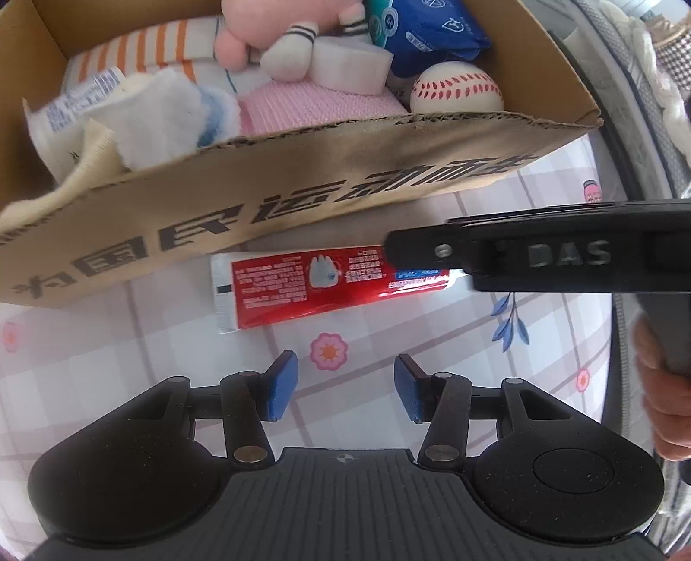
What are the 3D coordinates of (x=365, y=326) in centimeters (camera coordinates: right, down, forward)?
(1.0, 2.3, 18.1)

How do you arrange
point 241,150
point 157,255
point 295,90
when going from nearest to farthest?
point 241,150, point 157,255, point 295,90

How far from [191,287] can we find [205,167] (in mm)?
109

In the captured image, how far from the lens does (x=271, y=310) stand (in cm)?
16.0

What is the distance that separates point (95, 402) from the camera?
13.6cm

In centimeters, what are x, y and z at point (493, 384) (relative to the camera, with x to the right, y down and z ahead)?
(9.8, 6.7, 19.4)

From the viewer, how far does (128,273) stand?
135 millimetres

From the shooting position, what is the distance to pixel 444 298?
19.4 cm

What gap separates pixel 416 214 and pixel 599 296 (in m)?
0.198

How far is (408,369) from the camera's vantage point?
11.8cm

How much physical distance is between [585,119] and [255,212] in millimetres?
169

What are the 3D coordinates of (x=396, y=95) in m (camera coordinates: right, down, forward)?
(0.032, -0.122, 0.181)

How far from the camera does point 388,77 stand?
0.591ft

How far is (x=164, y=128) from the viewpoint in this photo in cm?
9.9

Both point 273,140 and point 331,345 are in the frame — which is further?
point 331,345

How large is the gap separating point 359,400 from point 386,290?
0.064m

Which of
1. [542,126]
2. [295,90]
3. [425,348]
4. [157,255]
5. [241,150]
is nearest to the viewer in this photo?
[241,150]

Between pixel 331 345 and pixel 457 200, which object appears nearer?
pixel 331 345

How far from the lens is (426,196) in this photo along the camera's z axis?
0.645 feet

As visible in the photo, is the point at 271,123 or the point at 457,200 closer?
the point at 271,123

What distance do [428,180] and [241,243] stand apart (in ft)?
0.345

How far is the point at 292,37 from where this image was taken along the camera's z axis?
13.6 centimetres

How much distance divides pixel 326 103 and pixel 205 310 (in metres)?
0.125
